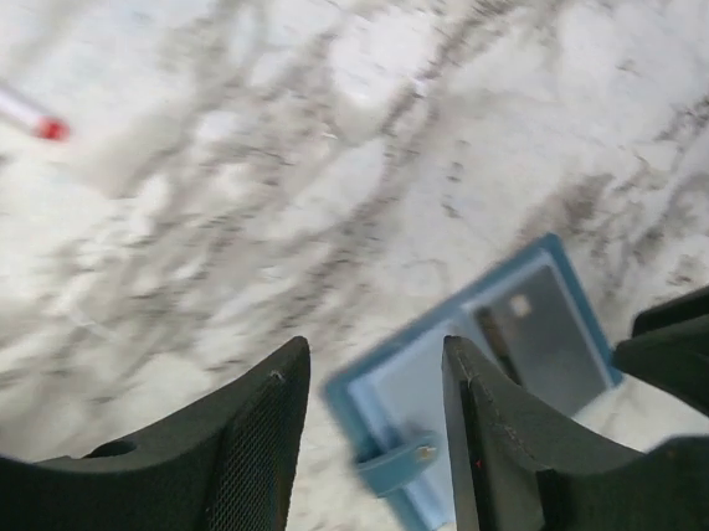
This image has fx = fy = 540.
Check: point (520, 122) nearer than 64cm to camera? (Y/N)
Y.
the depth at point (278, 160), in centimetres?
I'd estimate 26.1cm.
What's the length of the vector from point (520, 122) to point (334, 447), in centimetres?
Roughly 20.2cm in a straight line.
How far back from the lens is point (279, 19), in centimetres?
Somewhere near 26.0cm.
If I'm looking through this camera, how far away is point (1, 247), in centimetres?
Looks like 23.2cm.
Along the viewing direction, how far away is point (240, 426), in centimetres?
I'd estimate 8.6cm.
